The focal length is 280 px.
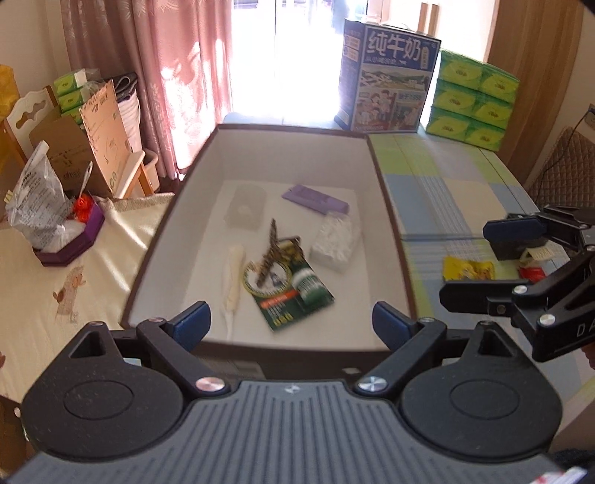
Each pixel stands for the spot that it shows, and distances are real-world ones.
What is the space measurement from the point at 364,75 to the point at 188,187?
44.7cm

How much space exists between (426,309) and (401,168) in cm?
32.8

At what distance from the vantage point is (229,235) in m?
0.405

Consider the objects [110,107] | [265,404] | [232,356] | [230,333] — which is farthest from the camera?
[110,107]

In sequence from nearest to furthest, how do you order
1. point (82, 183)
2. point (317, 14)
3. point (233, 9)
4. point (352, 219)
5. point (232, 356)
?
point (232, 356) < point (352, 219) < point (82, 183) < point (233, 9) < point (317, 14)

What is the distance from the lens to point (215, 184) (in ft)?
1.431

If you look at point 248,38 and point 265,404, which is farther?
point 248,38

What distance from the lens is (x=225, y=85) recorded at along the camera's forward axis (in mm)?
1336

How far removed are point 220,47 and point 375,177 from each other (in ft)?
4.314

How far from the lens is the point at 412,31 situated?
462 millimetres

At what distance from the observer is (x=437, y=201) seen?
19.12 inches

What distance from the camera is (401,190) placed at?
501 mm

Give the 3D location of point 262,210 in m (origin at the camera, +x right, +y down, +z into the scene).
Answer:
(-0.048, -0.043, 0.441)

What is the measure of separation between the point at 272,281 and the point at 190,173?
0.174 meters

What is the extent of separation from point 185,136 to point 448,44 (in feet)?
4.811

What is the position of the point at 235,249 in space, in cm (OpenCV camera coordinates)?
(-7.9, 1.6, 37.8)

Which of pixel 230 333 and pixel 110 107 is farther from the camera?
pixel 110 107

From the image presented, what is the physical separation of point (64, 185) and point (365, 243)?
107.5 cm

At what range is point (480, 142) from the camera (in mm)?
644

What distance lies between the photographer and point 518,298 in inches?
3.69

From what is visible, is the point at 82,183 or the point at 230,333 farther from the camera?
the point at 82,183

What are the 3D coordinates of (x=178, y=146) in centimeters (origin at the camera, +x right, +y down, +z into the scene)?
(-69.8, -56.1, 154.6)

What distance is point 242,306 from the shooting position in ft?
1.084
